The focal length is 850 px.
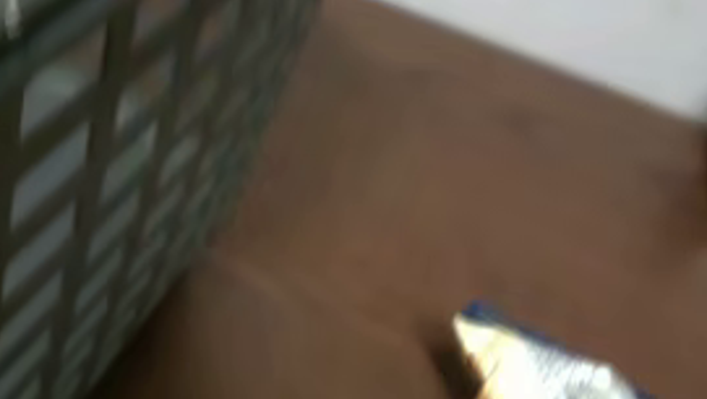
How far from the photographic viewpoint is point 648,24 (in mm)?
659

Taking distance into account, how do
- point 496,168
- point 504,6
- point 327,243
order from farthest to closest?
point 504,6, point 496,168, point 327,243

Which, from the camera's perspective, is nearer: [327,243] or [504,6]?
[327,243]

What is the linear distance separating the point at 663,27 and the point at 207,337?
1.467 ft

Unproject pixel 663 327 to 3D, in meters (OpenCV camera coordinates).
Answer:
(0.176, 0.074, 0.500)

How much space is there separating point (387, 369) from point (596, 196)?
9.15 inches

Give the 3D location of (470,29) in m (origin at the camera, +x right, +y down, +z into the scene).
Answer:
(0.091, -0.134, 0.688)

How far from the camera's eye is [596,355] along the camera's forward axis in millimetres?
465

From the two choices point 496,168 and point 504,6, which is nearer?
point 496,168

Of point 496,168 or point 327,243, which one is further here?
point 496,168

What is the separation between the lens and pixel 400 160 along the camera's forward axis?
534mm

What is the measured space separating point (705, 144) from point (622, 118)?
0.226ft

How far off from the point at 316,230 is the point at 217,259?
6.3 cm

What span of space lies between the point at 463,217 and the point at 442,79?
5.61 inches

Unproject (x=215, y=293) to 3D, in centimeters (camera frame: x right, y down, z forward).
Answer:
(-6.8, 4.6, 40.8)

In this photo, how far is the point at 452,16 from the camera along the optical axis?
2.247 ft

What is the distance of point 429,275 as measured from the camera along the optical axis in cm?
46.7

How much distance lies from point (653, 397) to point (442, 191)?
0.540 ft

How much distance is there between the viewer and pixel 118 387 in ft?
1.157

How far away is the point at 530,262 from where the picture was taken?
19.82 inches

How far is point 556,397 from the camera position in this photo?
1.152 feet

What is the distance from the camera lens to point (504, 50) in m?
0.679

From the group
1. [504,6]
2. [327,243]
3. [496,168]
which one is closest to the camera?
[327,243]
